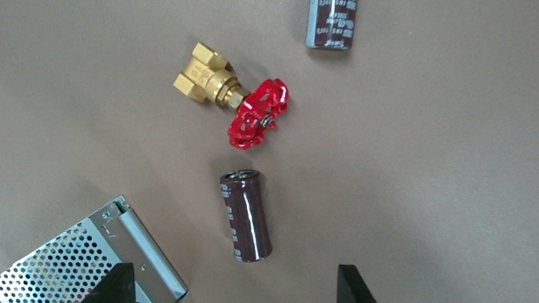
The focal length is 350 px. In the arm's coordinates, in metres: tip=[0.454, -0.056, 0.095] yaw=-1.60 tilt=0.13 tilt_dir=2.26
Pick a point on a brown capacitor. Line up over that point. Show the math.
Brown capacitor: pixel (246, 215)
Going straight down, the gripper lands at: (253, 223)
Error right in the picture ≈ -0.005 m
Error up in the picture ≈ 0.007 m
Picture right, in the arm's axes = (cos(yaw), sin(yaw)) = (cos(-1.60), sin(-1.60)) = (-0.029, -1.000)
Picture up, in the arm's axes = (-sin(yaw), cos(yaw)) = (1.000, -0.029)
Move = error right · picture right + error up · picture up = -0.005 · (-0.029, -1.000) + 0.007 · (1.000, -0.029) = (0.007, 0.005) m
Target = tip + move = (0.454, -0.056) + (0.007, 0.005) = (0.461, -0.051) m
Distance to move = √(0.007² + 0.005²) = 0.009 m
Lined up before the move (within 0.02 m)? 0.009 < 0.02, so yes
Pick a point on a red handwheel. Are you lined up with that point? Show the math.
Red handwheel: pixel (258, 113)
Going straight down, the gripper lands at: (253, 223)
Error right in the picture ≈ 0.007 m
Error up in the picture ≈ 0.077 m
Picture right, in the arm's axes = (cos(yaw), sin(yaw)) = (cos(-1.60), sin(-1.60)) = (-0.029, -1.000)
Picture up, in the arm's axes = (-sin(yaw), cos(yaw)) = (1.000, -0.029)
Move = error right · picture right + error up · picture up = 0.007 · (-0.029, -1.000) + 0.077 · (1.000, -0.029) = (0.077, -0.009) m
Target = tip + move = (0.454, -0.056) + (0.077, -0.009) = (0.531, -0.065) m
Distance to move = √(0.077² + (-0.009)²) = 0.078 m
Lined up (within 0.02 m)? 0.078 ≥ 0.02, so no
